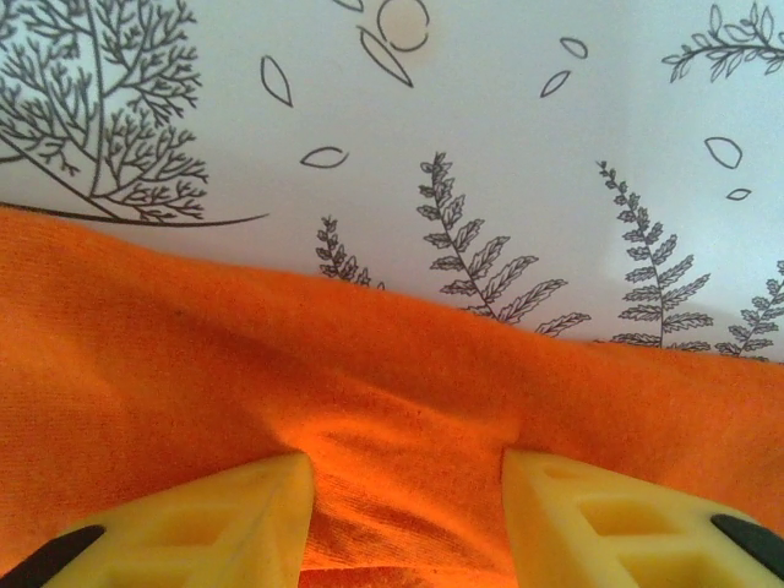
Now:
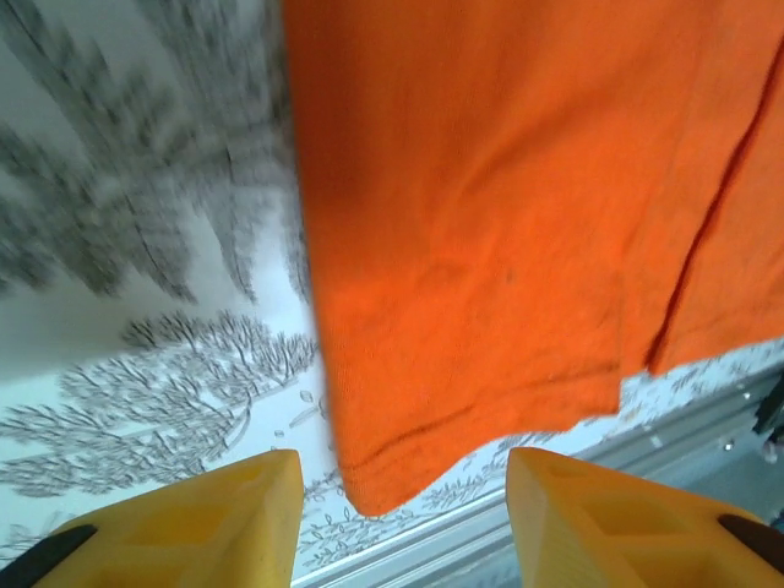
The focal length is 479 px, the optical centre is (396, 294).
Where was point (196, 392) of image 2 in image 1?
out of view
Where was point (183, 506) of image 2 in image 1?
on the gripper
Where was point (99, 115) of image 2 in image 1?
out of view
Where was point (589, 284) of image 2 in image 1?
out of view
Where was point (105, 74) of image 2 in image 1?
out of view
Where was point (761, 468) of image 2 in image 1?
out of view
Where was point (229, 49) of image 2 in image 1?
out of view
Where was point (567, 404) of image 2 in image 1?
out of view
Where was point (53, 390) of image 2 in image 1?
out of view
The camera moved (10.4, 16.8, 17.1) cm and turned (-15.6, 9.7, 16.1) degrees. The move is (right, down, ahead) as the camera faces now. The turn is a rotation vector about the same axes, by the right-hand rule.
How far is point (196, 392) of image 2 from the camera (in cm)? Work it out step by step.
In image 1: out of view, so can't triangulate
Depth by eye ~ 11.7 cm
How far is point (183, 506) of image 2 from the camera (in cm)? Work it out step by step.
In image 1: it moves with the camera, so can't triangulate
Depth by eye ~ 7.0 cm
